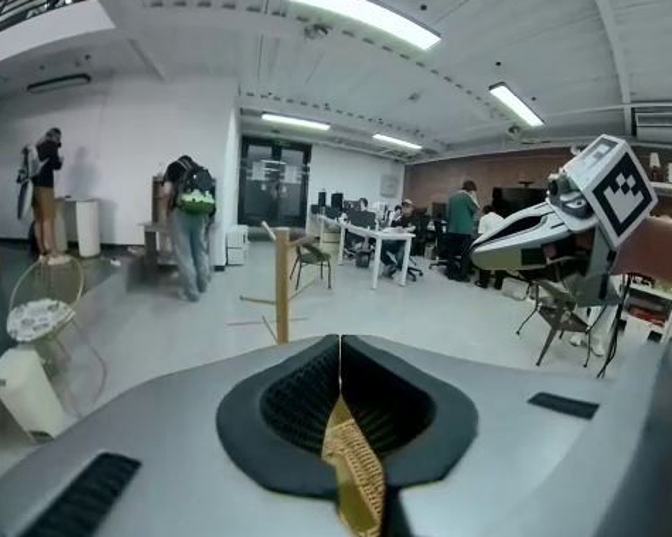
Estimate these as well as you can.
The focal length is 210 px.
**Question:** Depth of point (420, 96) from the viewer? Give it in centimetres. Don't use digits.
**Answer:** two hundred forty-four centimetres

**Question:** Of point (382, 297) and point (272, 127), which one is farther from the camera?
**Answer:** point (272, 127)

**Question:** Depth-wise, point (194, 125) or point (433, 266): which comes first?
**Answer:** point (194, 125)

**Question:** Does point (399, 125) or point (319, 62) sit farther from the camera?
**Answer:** point (399, 125)

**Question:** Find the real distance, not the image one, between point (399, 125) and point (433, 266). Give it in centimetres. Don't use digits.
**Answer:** three hundred two centimetres

